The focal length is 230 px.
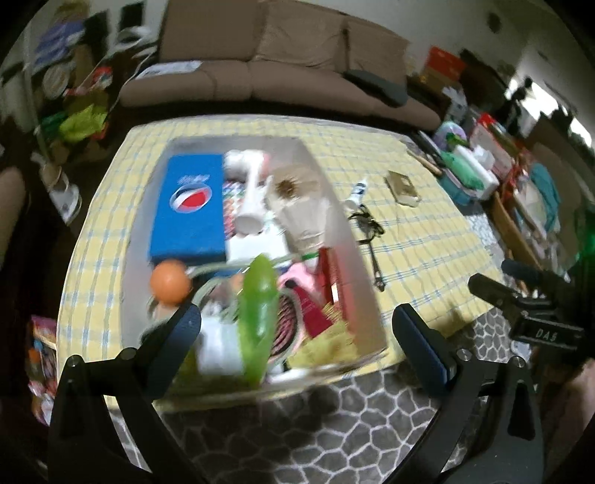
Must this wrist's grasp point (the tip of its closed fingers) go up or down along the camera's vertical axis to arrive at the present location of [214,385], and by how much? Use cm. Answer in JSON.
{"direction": "down", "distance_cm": 7.0}

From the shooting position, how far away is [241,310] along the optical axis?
0.179 meters

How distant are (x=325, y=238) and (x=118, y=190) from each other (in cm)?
32.6

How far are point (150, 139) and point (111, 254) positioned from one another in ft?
0.928

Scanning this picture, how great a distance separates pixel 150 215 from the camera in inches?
7.85

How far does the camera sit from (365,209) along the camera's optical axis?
0.343 m

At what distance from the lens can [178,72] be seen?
2.330ft

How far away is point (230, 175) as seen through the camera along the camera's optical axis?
0.283 metres

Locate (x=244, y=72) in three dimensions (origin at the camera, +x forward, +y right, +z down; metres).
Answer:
(0.839, -0.236, -0.776)

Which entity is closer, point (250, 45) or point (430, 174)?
point (430, 174)

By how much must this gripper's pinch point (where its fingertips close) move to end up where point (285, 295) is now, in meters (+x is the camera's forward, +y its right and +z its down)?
(0.060, -0.009, 0.011)

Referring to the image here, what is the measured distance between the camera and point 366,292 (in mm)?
192

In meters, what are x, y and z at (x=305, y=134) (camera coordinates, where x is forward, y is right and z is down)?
(0.480, 0.022, -0.237)

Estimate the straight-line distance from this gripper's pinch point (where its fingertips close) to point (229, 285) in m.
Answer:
0.086

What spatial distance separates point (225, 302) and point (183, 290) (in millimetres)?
37

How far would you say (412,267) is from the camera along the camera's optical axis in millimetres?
309

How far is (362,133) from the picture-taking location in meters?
0.566

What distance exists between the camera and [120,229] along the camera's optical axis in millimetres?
243

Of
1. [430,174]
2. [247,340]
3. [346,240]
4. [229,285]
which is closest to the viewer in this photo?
[247,340]

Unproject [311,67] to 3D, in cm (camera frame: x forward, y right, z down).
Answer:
(111.2, 9.4, -105.6)

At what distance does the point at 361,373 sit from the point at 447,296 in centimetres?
19.0

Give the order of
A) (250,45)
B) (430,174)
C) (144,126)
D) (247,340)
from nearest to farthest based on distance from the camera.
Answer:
(247,340)
(144,126)
(430,174)
(250,45)

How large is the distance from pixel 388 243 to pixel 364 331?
0.589ft

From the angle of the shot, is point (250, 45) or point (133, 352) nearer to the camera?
point (133, 352)

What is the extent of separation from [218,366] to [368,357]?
0.359ft

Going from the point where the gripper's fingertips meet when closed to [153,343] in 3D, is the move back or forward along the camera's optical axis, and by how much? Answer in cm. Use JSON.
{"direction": "back", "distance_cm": 6.1}

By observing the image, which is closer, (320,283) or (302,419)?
(302,419)
